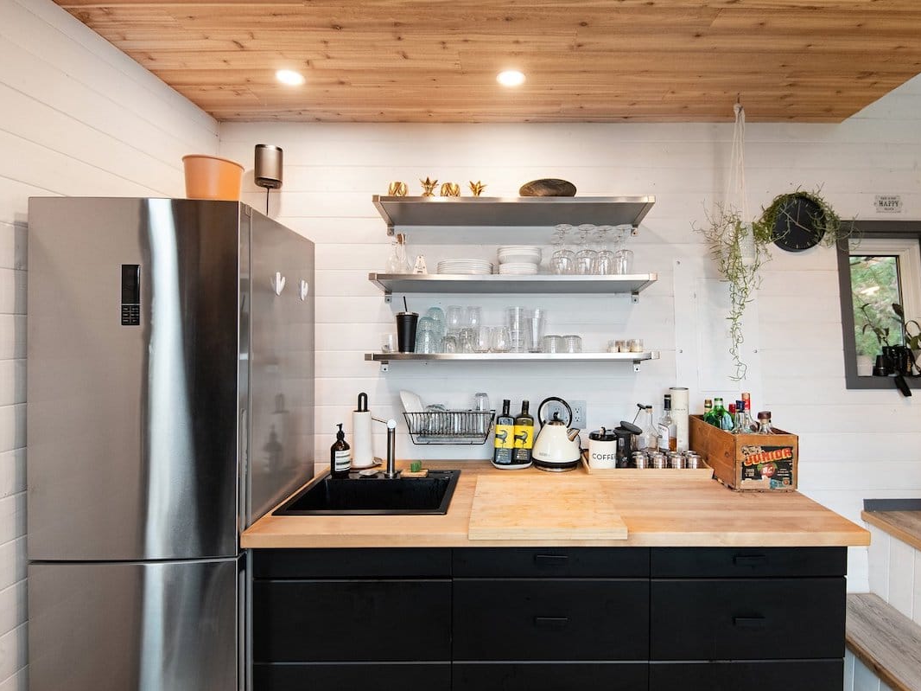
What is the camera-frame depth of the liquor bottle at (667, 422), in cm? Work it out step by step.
Edge pixels: (663, 395), (672, 451)
Actual size across the line of sight ≈ 25.4 cm
Size in pixels = √((672 - 663)² + (451 - 395)²) = 57 px
Focal length ≈ 490 px
Distance from the camera = focal length · actual size / size in pixels = 490 · 25.4 / 57 = 218.4 cm
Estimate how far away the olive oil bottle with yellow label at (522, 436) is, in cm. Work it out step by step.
Edge pixels: (525, 400), (522, 465)
Actual size across the line of sight ≈ 28.7 cm
Size in pixels = √((525 - 522)² + (465 - 400)²) = 65 px
Distance from the camera = focal length · actual size / size in pixels = 490 · 28.7 / 65 = 216.4 cm
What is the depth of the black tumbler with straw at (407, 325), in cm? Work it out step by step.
Edge pixels: (405, 297), (405, 353)
Actual size across the line of sight ≈ 24.0 cm
Size in pixels = 353 - 297 = 56 px
Distance from the camera = focal length · actual size / size in pixels = 490 · 24.0 / 56 = 210.0 cm
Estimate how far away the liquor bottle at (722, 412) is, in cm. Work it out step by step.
Edge pixels: (719, 397), (727, 431)
Actual size across the line of sight ≈ 15.0 cm
Size in pixels = √((727 - 719)² + (431 - 397)²) = 35 px
Distance from the camera = focal length · actual size / size in pixels = 490 · 15.0 / 35 = 210.0 cm
